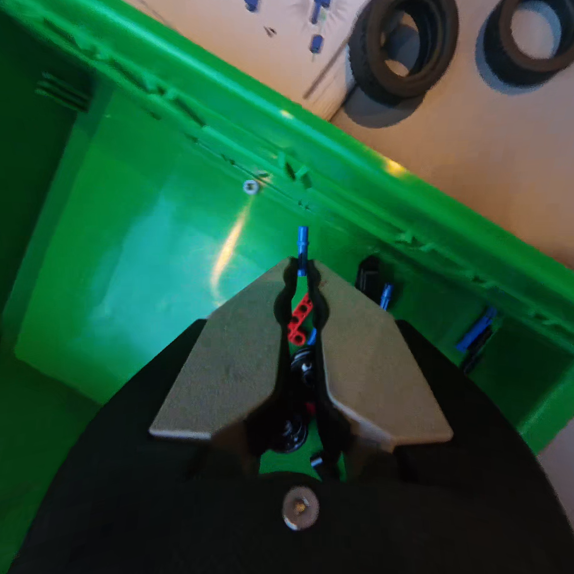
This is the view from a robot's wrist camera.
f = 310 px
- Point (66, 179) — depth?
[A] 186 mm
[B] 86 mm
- A
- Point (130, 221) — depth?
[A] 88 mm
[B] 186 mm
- B
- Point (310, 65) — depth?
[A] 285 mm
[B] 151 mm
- B
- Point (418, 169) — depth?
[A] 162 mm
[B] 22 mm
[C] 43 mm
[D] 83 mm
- A
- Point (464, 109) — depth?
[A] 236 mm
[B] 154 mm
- B
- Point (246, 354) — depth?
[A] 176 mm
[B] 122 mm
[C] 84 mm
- C
